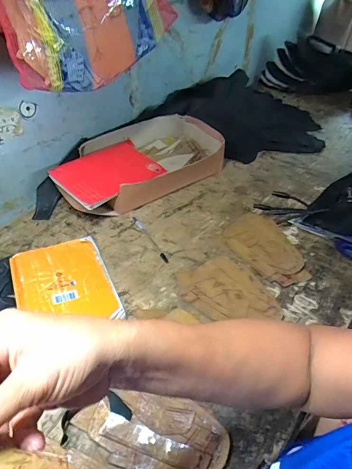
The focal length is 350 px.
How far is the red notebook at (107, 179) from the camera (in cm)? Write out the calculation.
Opposite edges: (49, 175), (166, 171)
Actual size parallel to the image plane ~ 24.0 cm
Size in the image = sqrt((166 - 49)**2 + (175 - 171)**2) = 117 px
Distance = focal length * actual size / size in the image = 350 * 24.0 / 117 = 71.8 cm
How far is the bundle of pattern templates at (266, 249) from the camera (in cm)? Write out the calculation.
Opposite edges: (235, 220), (308, 280)
Actual size parallel to the image plane ~ 17.3 cm
Size in the image = sqrt((308 - 235)**2 + (280 - 220)**2) = 94 px
Distance = focal length * actual size / size in the image = 350 * 17.3 / 94 = 64.4 cm
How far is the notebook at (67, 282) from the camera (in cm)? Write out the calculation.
Opposite edges: (12, 284), (113, 285)
Actual size parallel to the image plane ~ 16.6 cm
Size in the image = sqrt((113 - 12)**2 + (285 - 284)**2) = 101 px
Distance = focal length * actual size / size in the image = 350 * 16.6 / 101 = 57.5 cm
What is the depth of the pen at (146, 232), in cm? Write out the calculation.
Opposite edges: (132, 217), (168, 261)
Actual size parallel to the image plane ~ 10.9 cm
Size in the image = sqrt((168 - 132)**2 + (261 - 217)**2) = 57 px
Distance = focal length * actual size / size in the image = 350 * 10.9 / 57 = 66.9 cm
